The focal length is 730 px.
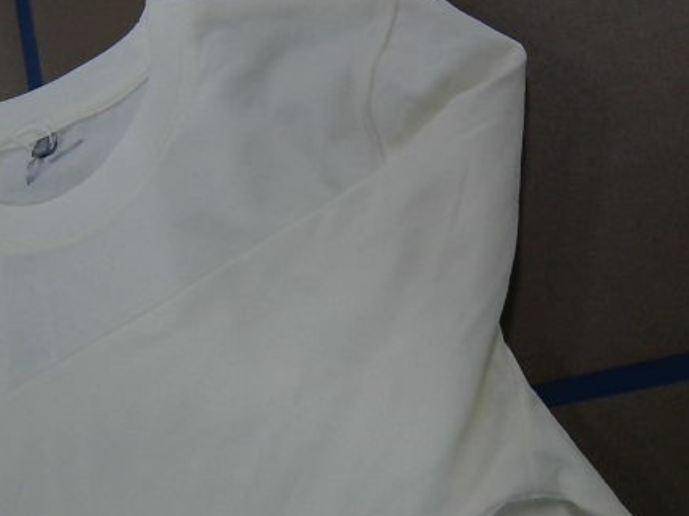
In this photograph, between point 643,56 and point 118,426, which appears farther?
point 118,426

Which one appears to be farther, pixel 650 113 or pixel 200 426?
pixel 200 426

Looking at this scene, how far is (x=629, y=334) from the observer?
28.1 cm

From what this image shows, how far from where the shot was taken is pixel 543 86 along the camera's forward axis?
303mm

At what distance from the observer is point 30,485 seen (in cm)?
37.7

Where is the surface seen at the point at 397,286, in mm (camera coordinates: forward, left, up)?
(318, -23, -12)

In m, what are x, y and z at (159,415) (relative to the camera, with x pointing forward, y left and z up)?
(0.354, 0.090, -0.076)

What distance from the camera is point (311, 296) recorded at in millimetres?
334

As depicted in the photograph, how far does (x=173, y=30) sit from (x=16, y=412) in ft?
0.708

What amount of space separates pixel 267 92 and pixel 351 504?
0.193 metres

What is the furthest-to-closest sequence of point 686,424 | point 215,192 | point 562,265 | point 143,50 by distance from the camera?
point 143,50 > point 215,192 > point 562,265 > point 686,424

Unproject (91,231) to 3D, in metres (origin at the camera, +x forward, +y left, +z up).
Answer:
(0.383, 0.132, 0.014)

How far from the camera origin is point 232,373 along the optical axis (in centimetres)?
34.3

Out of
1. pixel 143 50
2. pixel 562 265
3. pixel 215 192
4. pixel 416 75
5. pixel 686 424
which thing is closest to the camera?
pixel 686 424

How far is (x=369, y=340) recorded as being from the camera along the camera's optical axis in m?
0.320

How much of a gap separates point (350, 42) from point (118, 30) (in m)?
0.133

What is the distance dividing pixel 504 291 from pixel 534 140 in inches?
2.49

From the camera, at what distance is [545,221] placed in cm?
29.8

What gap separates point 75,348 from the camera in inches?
14.91

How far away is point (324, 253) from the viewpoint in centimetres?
33.3

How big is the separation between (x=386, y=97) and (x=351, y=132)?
0.072ft

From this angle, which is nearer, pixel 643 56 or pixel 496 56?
pixel 643 56

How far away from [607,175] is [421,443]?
0.433 feet
